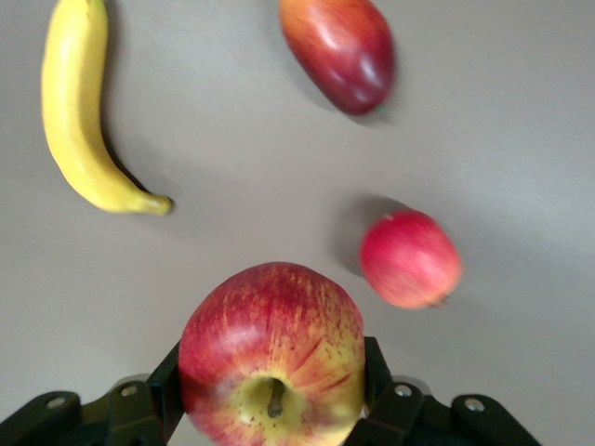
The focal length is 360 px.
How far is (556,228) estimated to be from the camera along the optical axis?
1.041 feet

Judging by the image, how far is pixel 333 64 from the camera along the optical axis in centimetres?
25.6

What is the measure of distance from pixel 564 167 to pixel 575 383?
0.22 metres

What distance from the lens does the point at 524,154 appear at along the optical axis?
0.996 ft

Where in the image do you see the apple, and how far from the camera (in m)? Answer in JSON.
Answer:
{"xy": [271, 353], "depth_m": 0.119}

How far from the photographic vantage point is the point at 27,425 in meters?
0.09

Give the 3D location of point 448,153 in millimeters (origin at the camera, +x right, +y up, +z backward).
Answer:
(128, 63, -309)

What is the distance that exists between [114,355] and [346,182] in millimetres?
317

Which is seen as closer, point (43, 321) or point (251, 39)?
point (251, 39)

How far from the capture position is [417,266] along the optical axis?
26.4cm

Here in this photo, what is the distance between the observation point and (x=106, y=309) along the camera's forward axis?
1.259 feet

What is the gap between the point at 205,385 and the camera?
123mm

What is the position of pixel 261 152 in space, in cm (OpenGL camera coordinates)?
(-3.5, 6.7, -32.4)

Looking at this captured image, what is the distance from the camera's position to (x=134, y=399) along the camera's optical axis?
10.6 cm

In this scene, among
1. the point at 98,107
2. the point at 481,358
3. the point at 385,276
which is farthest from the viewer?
the point at 481,358

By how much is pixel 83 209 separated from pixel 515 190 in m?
0.41

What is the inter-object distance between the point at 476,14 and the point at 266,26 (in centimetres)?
16.7
